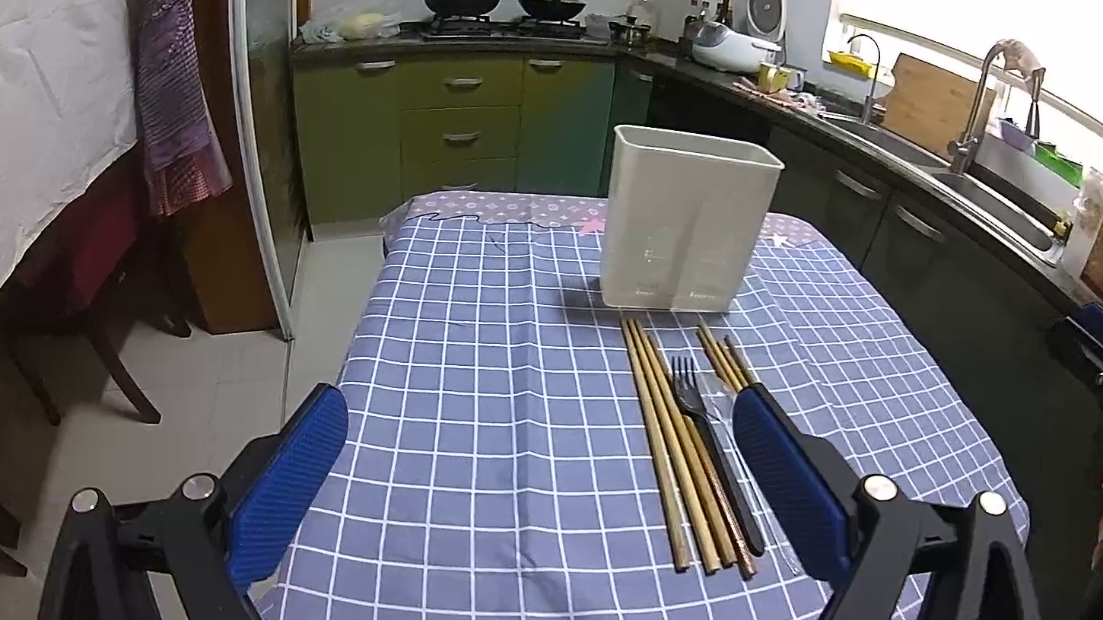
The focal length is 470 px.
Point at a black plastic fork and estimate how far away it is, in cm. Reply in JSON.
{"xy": [688, 398], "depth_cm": 33.9}
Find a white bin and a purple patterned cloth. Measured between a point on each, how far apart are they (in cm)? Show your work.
White bin: at (688, 198), depth ≈ 37.4 cm
Purple patterned cloth: at (477, 577), depth ≈ 21.5 cm
Difference across the image ≈ 27.6 cm
Depth difference = 37.4 - 21.5 = 15.9 cm
Straight-line distance = √(difference across the image² + depth difference²) = √(27.6² + 15.9²) = 31.9 cm
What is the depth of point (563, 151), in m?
1.977
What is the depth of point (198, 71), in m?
0.848
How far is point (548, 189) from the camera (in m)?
2.066
